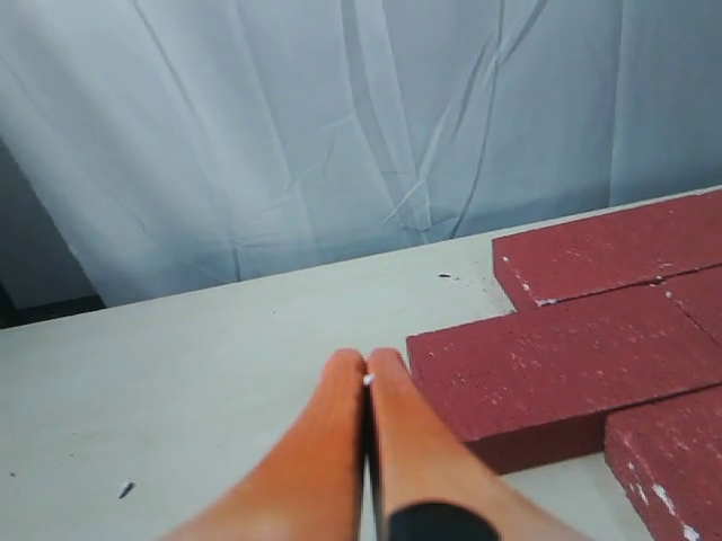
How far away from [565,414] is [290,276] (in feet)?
1.25

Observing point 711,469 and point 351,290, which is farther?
point 351,290

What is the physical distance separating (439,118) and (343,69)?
0.13 metres

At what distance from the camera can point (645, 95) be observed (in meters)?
0.68

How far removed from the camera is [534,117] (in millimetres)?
683

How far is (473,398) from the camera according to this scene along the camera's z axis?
1.431ft

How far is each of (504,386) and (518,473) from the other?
0.07 metres

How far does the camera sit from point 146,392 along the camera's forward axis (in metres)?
0.56

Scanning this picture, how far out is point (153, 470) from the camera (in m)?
0.49

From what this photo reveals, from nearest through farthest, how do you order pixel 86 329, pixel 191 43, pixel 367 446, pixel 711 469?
1. pixel 367 446
2. pixel 711 469
3. pixel 191 43
4. pixel 86 329

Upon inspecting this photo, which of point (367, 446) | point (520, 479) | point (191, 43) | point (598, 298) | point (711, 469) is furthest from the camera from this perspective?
point (191, 43)

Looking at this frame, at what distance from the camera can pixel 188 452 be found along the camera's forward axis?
0.50 m

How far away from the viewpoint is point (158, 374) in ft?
1.92

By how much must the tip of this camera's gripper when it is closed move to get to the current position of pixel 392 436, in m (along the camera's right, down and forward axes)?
(0.003, -0.004, -0.038)

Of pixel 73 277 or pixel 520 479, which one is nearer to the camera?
pixel 520 479

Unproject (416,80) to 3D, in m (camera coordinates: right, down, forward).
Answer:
(0.066, -0.190, 0.641)

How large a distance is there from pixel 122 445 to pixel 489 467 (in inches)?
12.94

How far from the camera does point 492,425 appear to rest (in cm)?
41.4

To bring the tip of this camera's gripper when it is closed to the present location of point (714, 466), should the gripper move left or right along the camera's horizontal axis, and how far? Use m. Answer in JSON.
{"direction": "right", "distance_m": 0.228}

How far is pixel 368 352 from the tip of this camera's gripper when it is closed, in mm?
453

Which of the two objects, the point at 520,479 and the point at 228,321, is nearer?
the point at 520,479

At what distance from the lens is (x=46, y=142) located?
0.63 m

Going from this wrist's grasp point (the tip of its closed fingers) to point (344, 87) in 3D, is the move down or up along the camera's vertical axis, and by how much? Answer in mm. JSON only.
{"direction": "up", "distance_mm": 212}

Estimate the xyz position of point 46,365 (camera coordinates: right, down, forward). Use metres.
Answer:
(-0.348, 0.134, 0.625)

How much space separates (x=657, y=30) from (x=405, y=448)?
0.70 m

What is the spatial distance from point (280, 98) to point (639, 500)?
0.51 meters

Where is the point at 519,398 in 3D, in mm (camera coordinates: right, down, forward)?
(123, 118, 431)
